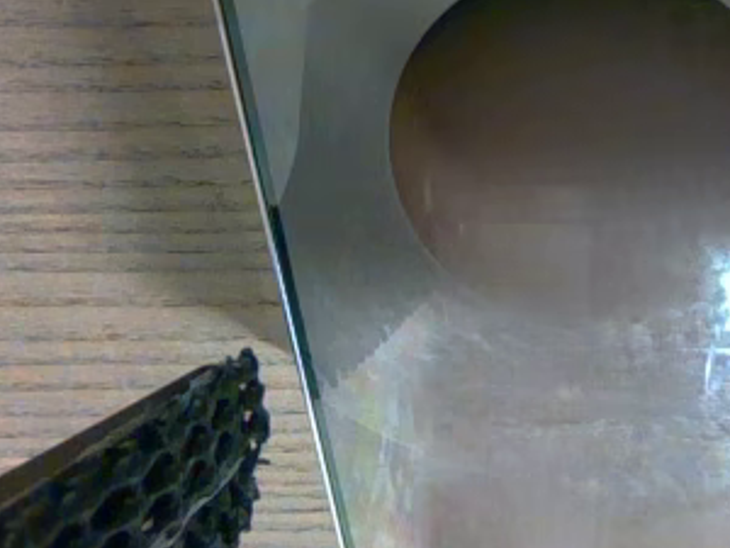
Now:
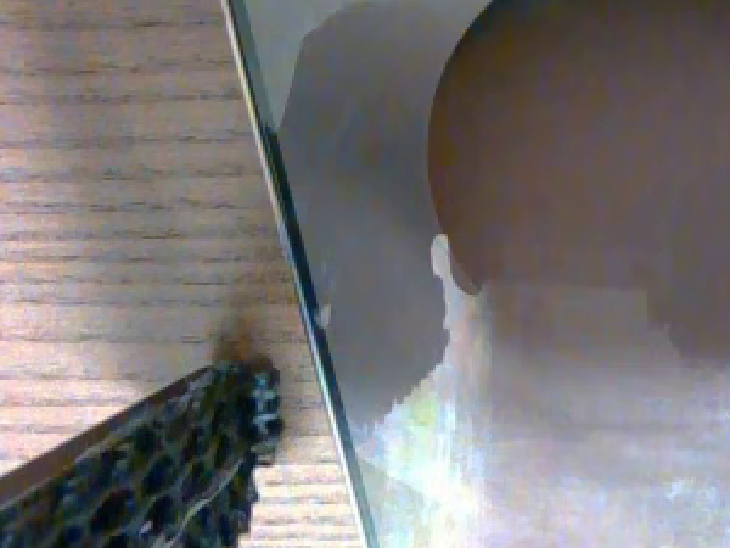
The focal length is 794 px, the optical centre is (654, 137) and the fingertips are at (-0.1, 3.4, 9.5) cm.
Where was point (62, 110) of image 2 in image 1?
[61, 98]
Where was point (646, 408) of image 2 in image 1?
[574, 354]
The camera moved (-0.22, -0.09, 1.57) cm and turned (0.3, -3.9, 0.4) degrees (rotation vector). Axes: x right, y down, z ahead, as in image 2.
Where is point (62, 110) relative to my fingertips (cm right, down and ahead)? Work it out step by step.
Match in image 1: (61, 98)
Lens distortion: small
Corrected for the turn = (61, 98) rotated by (-0.3, 3.9, -0.4) degrees = (141, 108)
Shift in x = 141 - 62 = 79 px
Pixels from centre = 141 - 654 = -513 px
Depth = (focal length * move right - pixels from centre * move ahead) / shift = (794 * (-0.22) - (-513) * 1.57) / 79 = (-174.68 - (-805.41)) / 79 = 630.73 / 79 = 8.0 cm
Right of the camera = (x - centre x) * depth / focal length = (62 - 654) * 8.0 / 794 = -6.0 cm
Down from the camera = (y - centre y) * depth / focal length = (110 - 137) * 8.0 / 794 = -0.3 cm
Offset = (right, down, depth) - fingertips = (-6.0, -0.3, 8.0) - (-0.1, 3.4, 9.5) = (-5.9, -3.7, -1.5) cm
Between the fingers? no
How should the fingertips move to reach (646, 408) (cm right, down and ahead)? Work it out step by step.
Match in image 1: (574, 354)
Lens distortion: small
Corrected for the turn = (574, 354) rotated by (-0.3, 3.9, -0.4) degrees = (630, 358)
Shift in y = 358 - 408 = -50 px
Pixels from centre = 358 - 137 = 221 px
Depth = (focal length * move down - pixels from centre * move ahead) / shift = (794 * (-0.09) - 221 * 1.57) / (-50) = (-71.46 - 346.97) / (-50) = -418.43 / (-50) = 8.4 cm
Right of the camera = (x - centre x) * depth / focal length = (646 - 654) * 8.4 / 794 = -0.1 cm
Down from the camera = (y - centre y) * depth / focal length = (408 - 137) * 8.4 / 794 = 2.9 cm
Offset = (right, down, depth) - fingertips = (-0.1, 2.9, 8.4) - (-0.1, 3.4, 9.5) = (0.0, -0.5, -1.1) cm
Between the fingers? yes
